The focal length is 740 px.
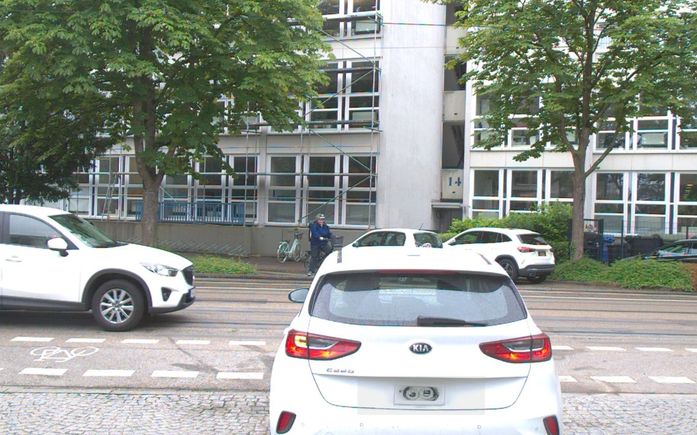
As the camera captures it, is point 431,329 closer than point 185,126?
Yes

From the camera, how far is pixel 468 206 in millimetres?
35434

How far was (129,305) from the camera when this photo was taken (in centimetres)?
1060

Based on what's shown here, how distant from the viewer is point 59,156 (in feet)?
87.0

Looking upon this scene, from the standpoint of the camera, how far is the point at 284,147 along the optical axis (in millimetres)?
31474

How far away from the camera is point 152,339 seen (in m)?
9.99

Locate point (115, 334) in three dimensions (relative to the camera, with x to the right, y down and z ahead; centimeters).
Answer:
(-323, 155, 1024)

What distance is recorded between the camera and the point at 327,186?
123 feet

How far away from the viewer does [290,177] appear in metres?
33.8

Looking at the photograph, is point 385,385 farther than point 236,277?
No

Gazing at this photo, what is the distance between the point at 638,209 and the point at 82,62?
25.5 meters

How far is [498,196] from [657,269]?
14.0 metres

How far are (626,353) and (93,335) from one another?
7.24 metres

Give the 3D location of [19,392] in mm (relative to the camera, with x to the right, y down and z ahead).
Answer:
(-3185, 1619, 7165)

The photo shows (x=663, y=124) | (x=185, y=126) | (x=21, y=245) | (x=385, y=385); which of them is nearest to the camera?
(x=385, y=385)

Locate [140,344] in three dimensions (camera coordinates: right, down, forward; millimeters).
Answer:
(-2706, 1576, 9600)

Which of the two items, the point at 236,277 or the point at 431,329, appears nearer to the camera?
the point at 431,329

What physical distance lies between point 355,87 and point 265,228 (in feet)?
30.2

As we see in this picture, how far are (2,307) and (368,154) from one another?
2076 cm

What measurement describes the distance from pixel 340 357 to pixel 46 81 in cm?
2149

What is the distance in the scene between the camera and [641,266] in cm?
2162

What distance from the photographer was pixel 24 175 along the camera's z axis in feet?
83.9

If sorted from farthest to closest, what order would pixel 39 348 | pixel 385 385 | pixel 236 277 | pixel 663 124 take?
pixel 663 124, pixel 236 277, pixel 39 348, pixel 385 385
